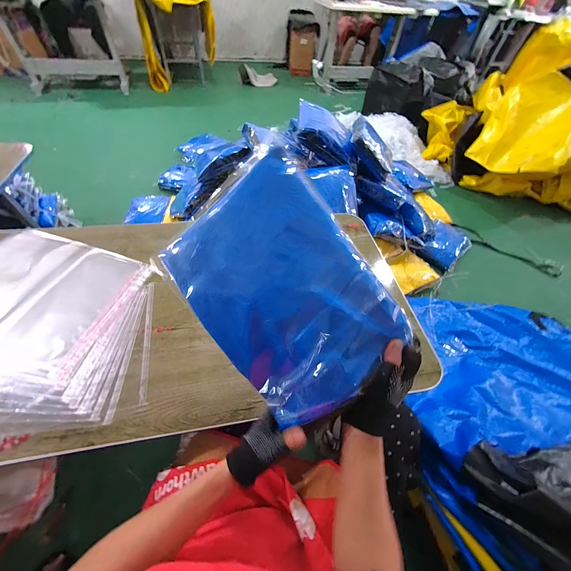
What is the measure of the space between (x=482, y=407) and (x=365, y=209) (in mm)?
953

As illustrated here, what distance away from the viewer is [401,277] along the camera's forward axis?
1244mm

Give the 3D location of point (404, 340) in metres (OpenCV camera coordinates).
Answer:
(0.145, 0.067, 0.307)

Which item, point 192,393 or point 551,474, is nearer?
point 192,393

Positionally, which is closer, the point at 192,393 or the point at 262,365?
the point at 262,365

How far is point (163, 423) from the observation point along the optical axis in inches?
18.12

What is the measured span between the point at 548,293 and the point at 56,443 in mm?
2040

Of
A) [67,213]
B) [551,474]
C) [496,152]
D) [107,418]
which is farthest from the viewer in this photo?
[496,152]

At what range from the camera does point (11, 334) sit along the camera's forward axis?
562 mm

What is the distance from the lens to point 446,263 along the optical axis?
1.39 m

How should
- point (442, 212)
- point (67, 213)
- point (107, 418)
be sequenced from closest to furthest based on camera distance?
point (107, 418) → point (67, 213) → point (442, 212)

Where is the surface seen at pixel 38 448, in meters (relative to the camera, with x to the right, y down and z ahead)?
(-0.417, 0.276, 0.425)

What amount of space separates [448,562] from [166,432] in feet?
2.32

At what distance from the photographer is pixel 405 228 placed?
4.216 ft

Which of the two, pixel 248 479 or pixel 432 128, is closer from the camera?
pixel 248 479

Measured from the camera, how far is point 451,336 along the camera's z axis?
3.467 ft

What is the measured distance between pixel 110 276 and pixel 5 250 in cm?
28.6

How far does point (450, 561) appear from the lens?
57.4 cm

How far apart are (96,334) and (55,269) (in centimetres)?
27.0

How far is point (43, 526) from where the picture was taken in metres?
0.69

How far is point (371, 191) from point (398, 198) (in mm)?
138

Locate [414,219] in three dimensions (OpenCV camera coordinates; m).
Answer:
(0.645, -0.328, 1.256)

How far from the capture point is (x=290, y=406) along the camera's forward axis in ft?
1.11
